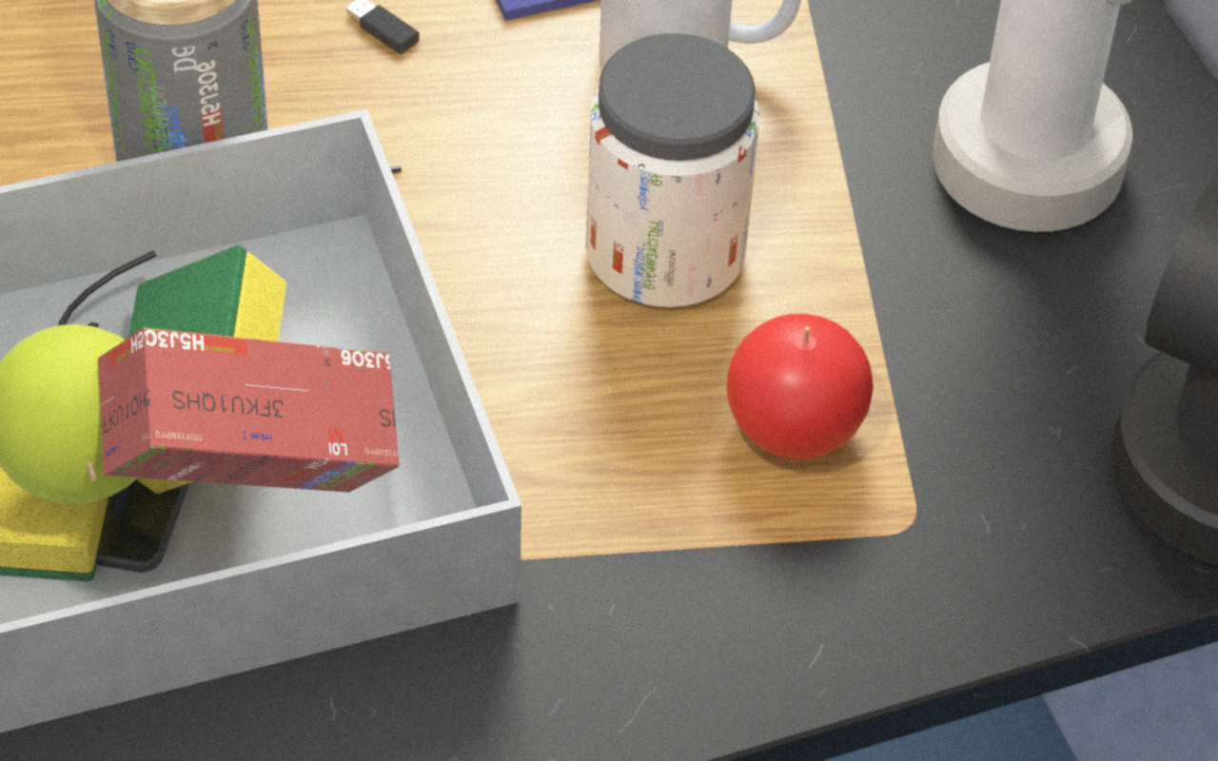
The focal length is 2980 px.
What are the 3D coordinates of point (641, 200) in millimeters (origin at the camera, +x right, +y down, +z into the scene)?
(16, -88, 1452)

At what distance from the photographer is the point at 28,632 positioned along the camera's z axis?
1.292 meters

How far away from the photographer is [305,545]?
4.626ft

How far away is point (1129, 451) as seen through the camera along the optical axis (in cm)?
142.7

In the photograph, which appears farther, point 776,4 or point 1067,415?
point 776,4

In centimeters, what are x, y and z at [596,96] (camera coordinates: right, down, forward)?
(-0.6, -14.0, 146.5)

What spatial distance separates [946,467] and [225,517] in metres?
0.350

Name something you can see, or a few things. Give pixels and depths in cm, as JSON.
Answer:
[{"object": "box", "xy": [245, 412], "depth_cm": 130.5}, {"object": "plug", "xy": [383, 26], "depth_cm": 162.8}]

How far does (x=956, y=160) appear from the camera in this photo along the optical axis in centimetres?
154.7

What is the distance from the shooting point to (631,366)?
1491 mm

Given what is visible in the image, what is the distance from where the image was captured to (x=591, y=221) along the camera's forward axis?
1.501 metres

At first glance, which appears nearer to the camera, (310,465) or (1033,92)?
(310,465)

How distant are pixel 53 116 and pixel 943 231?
47.6 centimetres

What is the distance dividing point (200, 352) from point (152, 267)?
229 millimetres

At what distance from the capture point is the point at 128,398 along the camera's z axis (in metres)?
1.294

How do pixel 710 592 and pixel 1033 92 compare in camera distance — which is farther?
pixel 1033 92

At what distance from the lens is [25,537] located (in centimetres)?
137.1

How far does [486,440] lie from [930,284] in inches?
11.39
